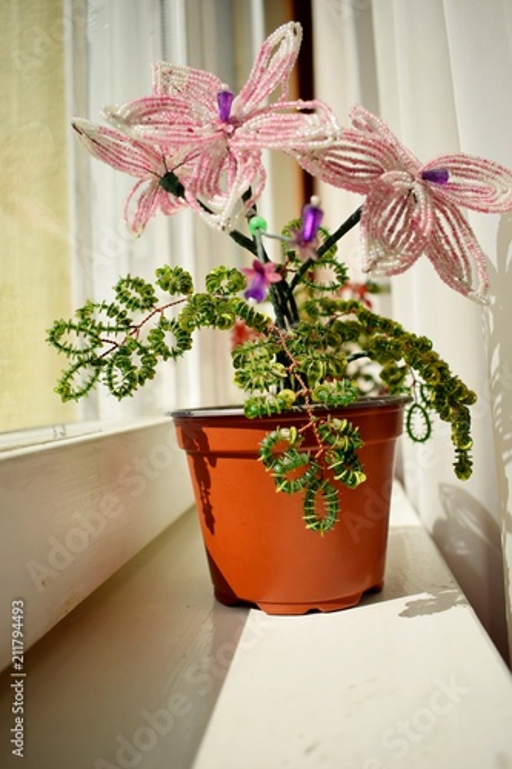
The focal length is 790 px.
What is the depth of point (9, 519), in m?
0.403
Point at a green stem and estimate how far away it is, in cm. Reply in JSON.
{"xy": [328, 245], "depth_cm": 43.9}
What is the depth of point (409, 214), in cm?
42.2
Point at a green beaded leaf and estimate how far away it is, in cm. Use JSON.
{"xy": [328, 505], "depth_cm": 38.7}
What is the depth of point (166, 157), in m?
0.430
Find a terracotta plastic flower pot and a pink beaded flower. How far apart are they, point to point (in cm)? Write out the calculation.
Terracotta plastic flower pot: pixel (277, 522), depth ≈ 44.2 cm
Pink beaded flower: pixel (226, 126), depth ≈ 40.2 cm
Gap in the image plane ≈ 21.0 cm
Depth gap = 44.2 − 40.2 = 4.0 cm
Total distance = √(gap in the image plane² + depth gap²) = √(21.0² + 4.0²) = 21.4 cm
